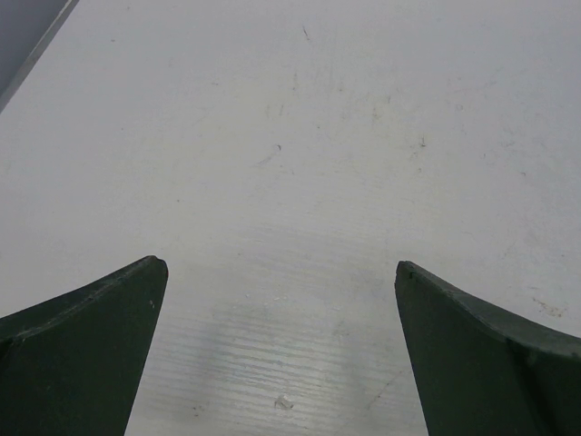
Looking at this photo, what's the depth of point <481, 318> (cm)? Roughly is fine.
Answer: ~9 centimetres.
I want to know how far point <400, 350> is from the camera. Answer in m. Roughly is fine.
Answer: ~0.20 metres.
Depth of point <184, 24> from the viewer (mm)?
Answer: ~320 millimetres.
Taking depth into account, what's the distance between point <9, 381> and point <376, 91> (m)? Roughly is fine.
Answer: ~0.27 metres.
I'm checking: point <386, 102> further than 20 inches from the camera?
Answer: No.
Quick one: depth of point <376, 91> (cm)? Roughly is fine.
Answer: ~29 centimetres.
